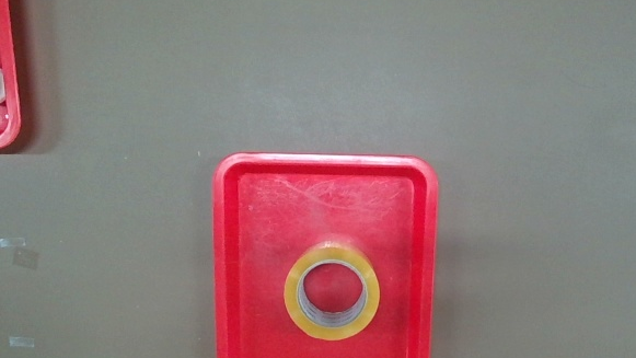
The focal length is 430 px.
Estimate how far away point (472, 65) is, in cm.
50.9
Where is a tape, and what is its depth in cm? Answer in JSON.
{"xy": [318, 323], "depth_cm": 50.2}
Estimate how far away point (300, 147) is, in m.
0.520
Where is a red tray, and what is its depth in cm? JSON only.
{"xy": [282, 206], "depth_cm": 52.9}
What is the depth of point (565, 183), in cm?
53.0
